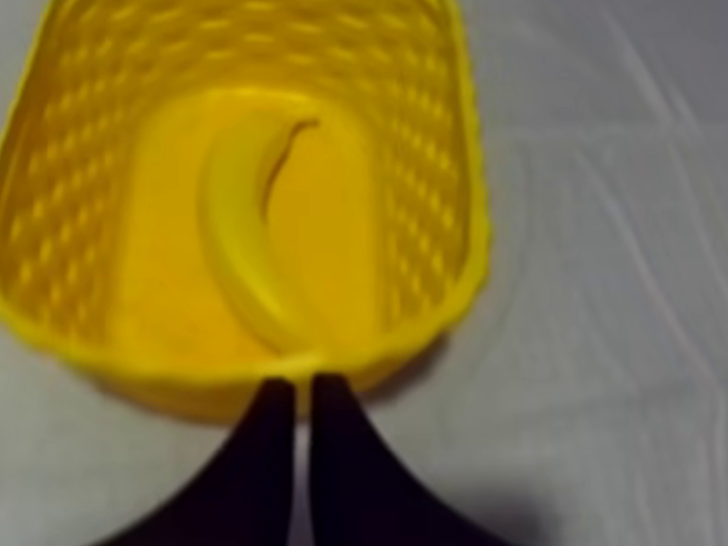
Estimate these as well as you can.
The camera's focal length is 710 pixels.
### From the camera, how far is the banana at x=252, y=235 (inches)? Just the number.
12.8

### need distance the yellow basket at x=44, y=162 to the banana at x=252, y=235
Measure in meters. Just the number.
0.102

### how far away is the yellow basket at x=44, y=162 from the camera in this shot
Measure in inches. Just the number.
10.5

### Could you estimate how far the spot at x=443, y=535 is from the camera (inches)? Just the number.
3.1

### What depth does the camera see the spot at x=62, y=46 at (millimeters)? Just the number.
283

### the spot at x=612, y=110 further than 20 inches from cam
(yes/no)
no

